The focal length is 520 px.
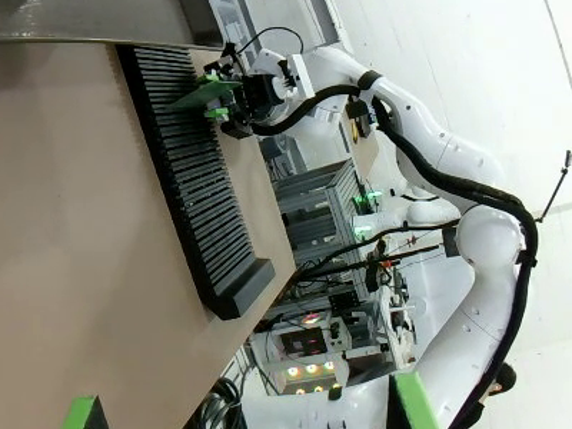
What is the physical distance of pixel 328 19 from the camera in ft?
11.724

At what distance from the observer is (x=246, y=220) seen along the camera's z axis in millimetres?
888

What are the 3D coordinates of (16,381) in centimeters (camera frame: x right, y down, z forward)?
(-21.2, 13.1, 35.6)

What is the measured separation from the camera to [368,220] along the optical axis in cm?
267.7

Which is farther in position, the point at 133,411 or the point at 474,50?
the point at 474,50

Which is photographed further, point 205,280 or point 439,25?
point 439,25

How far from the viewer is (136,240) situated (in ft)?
1.884

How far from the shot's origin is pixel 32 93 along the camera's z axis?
460mm

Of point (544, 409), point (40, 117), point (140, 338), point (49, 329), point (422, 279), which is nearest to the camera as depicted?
point (49, 329)

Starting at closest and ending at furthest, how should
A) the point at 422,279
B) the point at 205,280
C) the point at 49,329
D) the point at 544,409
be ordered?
the point at 49,329 → the point at 205,280 → the point at 422,279 → the point at 544,409

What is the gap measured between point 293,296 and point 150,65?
2.301 meters

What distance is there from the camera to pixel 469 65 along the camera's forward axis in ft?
12.180

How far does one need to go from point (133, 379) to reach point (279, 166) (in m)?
2.790

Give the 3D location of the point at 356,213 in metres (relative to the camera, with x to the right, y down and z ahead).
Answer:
(0.373, -0.006, 2.711)

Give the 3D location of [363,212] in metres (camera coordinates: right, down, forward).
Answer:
(0.425, -0.014, 2.798)

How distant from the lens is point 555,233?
3.887 m

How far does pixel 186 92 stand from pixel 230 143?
17.4cm

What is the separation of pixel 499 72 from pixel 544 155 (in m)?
0.728

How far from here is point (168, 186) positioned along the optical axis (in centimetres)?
66.1

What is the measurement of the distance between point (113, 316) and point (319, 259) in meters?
2.176

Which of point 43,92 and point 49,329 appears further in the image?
point 43,92

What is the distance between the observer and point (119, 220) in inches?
21.75

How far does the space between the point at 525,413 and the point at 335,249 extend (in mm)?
2112
